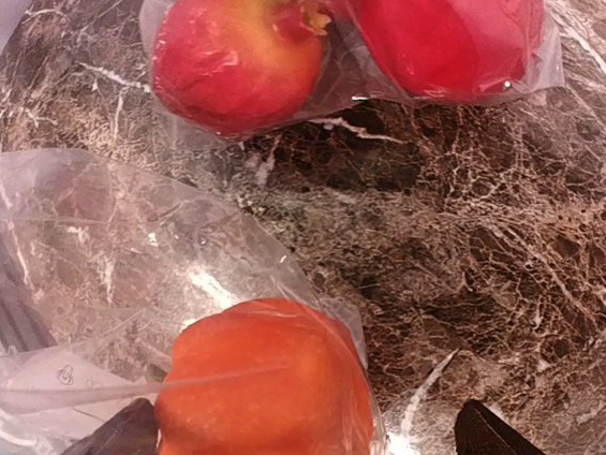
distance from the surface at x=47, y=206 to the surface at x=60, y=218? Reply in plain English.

About 2.4 cm.

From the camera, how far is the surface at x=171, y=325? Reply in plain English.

It's 19.0 cm away.

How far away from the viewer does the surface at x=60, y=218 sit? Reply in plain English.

Somewhere near 23.6 cm.

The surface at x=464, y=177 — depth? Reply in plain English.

Maybe 15.1 cm.

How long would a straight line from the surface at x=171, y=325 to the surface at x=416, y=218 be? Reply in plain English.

Approximately 14.0 cm.

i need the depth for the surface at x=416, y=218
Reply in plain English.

15.6 cm or so.

